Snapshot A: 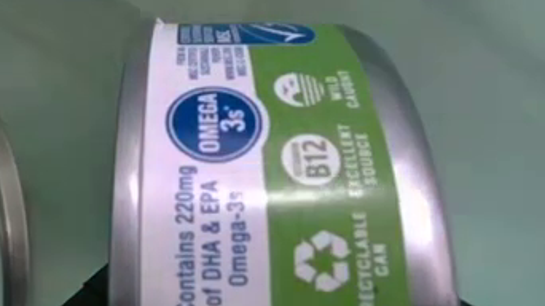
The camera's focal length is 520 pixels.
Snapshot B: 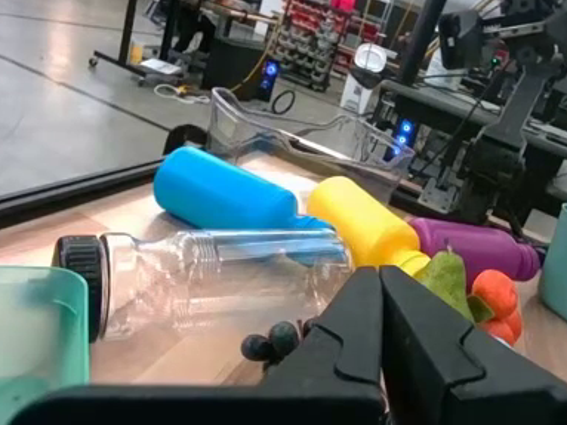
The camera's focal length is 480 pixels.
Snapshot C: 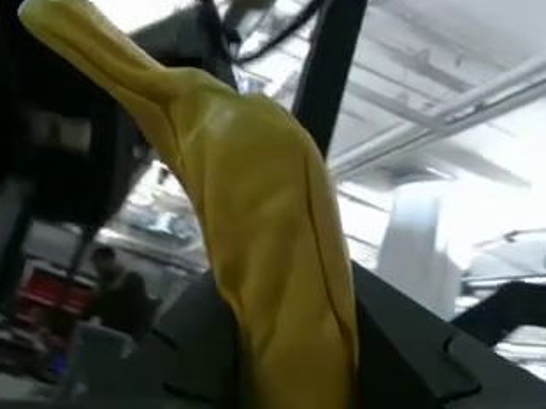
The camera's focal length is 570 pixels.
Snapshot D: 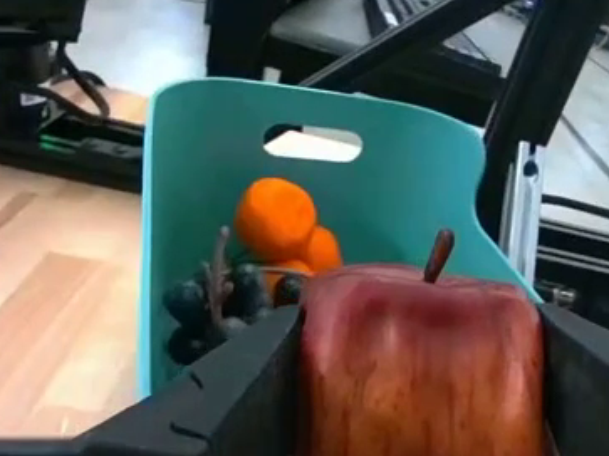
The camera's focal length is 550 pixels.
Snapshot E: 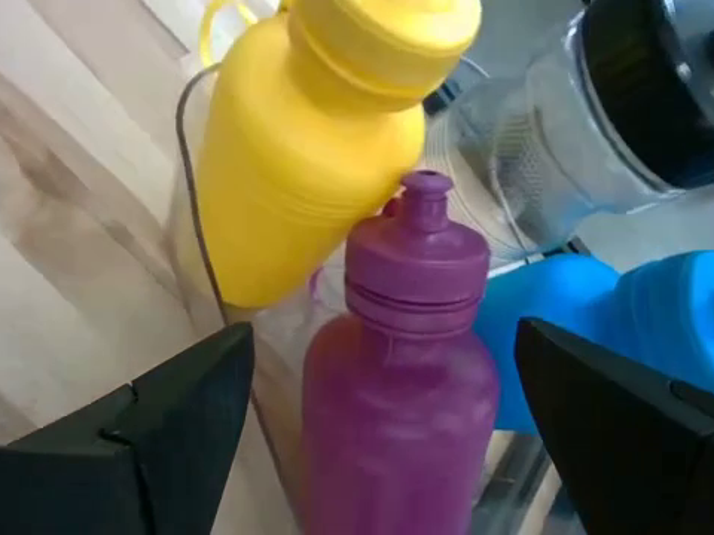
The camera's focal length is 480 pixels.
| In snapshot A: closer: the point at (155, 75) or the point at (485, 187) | the point at (155, 75) |
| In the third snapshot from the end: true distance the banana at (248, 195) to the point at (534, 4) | 114.6 inches |
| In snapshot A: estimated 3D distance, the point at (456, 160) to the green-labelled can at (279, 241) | 4.1 inches |
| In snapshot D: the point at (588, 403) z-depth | 3.1 inches |
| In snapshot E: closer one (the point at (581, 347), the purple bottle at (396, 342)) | the point at (581, 347) |
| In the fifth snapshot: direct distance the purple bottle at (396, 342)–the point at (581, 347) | 2.7 inches |
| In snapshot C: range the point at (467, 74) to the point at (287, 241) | 132.6 inches |
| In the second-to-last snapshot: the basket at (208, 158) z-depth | 12.1 inches |
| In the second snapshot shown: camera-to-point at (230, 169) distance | 19.4 inches |
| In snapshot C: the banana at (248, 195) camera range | 3.3 inches |
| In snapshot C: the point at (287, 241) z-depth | 3.2 inches |
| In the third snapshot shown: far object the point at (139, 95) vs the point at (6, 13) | the point at (6, 13) |
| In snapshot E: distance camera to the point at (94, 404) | 2.7 inches |
